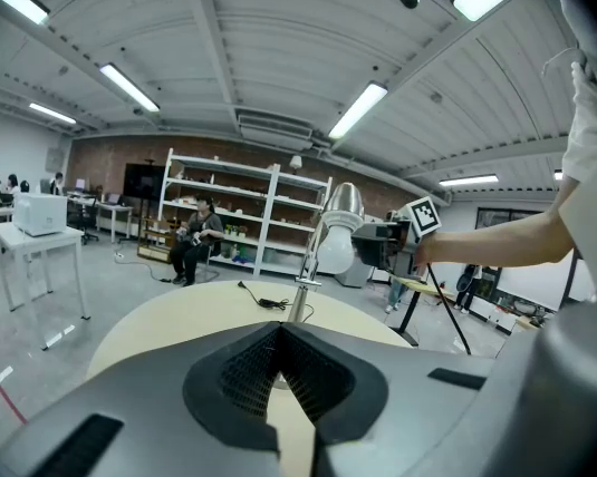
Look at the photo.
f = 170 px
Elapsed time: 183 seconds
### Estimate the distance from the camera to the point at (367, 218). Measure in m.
3.23 metres

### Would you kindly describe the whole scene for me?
The scene is a large indoor workspace with a white ceiling, bright strip lights and a brick-coloured wall lined with white shelves. In the foreground, a gripper faces a pale round table with a metallic lamp, and an arm on the right holds a dark device bearing a black-and-white marker. A person in dark clothes sits near the shelves, and desks with other people are visible farther back on the left.

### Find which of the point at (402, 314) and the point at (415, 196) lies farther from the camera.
the point at (415, 196)

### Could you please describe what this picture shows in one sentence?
A wide-angle view from a gripper shows a desk lamp with a bulb on a round table in a workshop-like room, while a person's arm reaches in from the right holding a dark device with a black-and-white marker.

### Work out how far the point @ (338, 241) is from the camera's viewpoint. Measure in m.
0.22 metres

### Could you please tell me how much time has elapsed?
183 seconds.

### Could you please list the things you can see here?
A gripper, a round table, a lamp with a bulb, a black cable, a handheld device with a marker, white shelves, a white box-shaped machine on a table, ceiling lights, desks and several people.

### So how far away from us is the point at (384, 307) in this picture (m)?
2.72 metres

